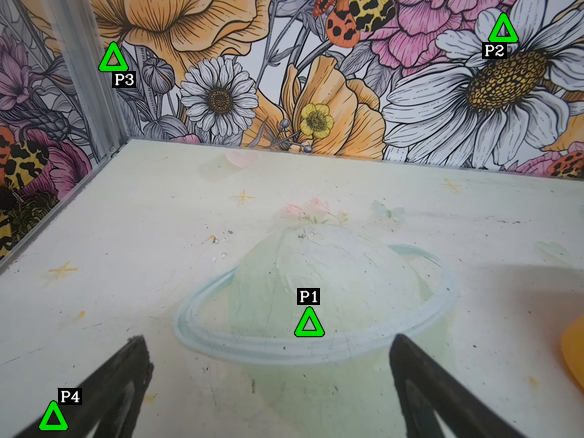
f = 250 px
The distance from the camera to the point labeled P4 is 5.8 centimeters.
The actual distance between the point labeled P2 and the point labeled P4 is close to 55.5 centimeters.
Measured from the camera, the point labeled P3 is 35.5 centimeters away.
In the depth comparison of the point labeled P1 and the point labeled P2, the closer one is the point labeled P1.
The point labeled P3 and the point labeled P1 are 45.5 centimeters apart.
